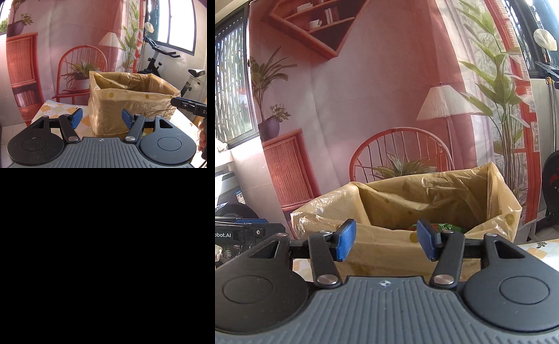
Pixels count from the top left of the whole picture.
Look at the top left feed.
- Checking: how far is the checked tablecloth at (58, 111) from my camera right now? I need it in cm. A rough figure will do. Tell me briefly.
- Estimated at 45 cm.
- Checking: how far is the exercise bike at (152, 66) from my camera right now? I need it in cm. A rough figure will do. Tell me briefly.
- Estimated at 116 cm.
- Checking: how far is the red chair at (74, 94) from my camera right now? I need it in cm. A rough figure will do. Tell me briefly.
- Estimated at 71 cm.
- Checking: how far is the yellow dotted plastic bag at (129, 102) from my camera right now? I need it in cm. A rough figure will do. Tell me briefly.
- Estimated at 21 cm.
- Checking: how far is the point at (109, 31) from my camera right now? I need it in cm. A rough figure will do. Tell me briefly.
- Estimated at 66 cm.
